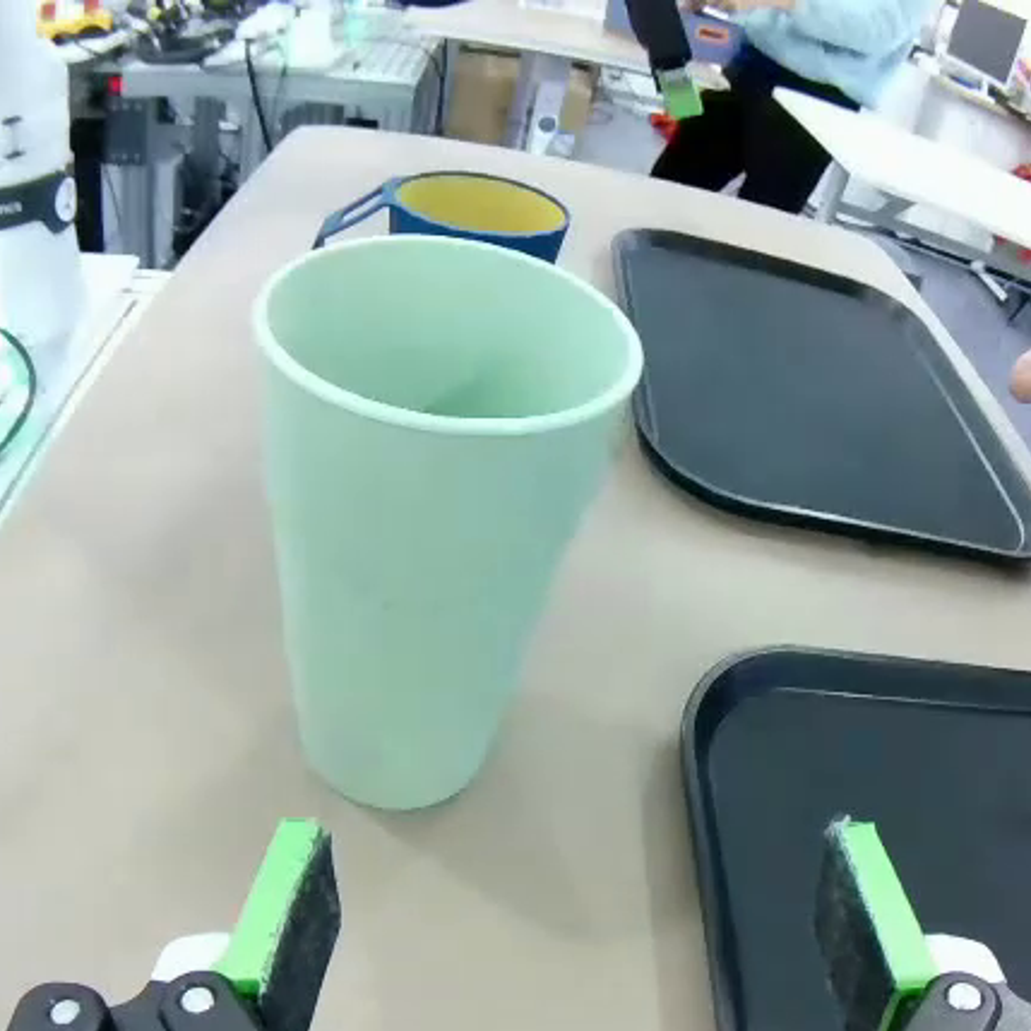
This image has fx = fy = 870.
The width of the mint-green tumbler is 7cm.
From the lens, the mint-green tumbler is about 24cm away.
